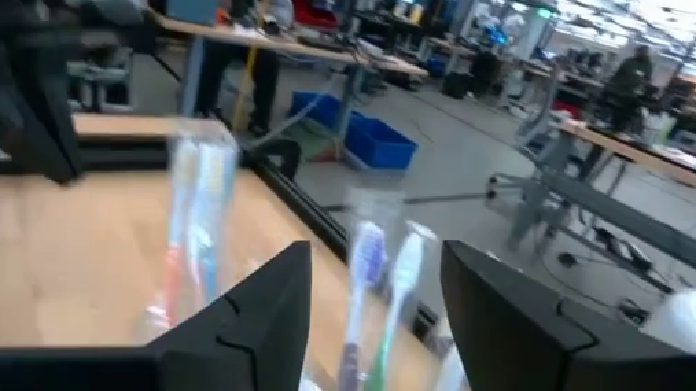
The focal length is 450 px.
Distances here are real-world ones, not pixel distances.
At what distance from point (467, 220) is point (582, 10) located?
3.60 meters

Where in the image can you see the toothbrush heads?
(365, 277)

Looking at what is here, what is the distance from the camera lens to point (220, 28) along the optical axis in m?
2.10

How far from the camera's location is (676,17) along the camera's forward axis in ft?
15.32

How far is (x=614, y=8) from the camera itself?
4904 mm

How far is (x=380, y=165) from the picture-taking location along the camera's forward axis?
331.6 cm

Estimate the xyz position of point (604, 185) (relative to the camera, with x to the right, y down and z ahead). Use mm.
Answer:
(1681, -65, 2948)

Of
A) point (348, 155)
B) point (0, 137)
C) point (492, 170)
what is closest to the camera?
point (0, 137)

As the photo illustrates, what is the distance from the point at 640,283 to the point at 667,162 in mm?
1021

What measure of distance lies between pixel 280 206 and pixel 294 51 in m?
1.88

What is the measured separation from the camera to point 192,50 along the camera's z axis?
2.30 meters

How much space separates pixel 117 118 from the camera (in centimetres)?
66.7

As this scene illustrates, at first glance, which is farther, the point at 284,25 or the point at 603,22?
the point at 603,22

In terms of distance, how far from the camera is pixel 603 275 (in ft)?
9.24

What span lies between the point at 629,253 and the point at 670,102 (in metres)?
0.84

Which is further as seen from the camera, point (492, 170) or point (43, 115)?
point (492, 170)

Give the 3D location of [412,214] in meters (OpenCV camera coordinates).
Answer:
(0.402, 0.119, 2.818)

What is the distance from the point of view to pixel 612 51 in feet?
16.56
